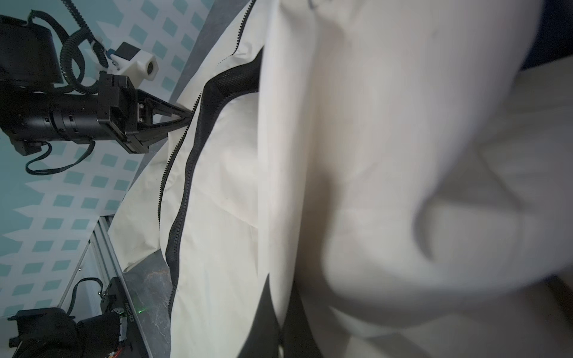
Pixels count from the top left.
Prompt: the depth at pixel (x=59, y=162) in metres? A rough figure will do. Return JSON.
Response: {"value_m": 0.46}

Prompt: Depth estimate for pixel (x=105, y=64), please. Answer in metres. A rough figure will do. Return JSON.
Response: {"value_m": 0.29}

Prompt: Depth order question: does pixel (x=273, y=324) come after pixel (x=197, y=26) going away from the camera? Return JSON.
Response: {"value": false}

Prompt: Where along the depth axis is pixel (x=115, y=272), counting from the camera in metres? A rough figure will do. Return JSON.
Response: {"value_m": 0.45}

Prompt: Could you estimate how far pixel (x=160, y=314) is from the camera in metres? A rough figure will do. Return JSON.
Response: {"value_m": 0.35}

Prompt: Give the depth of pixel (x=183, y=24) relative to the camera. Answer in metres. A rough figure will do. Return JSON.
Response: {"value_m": 0.53}

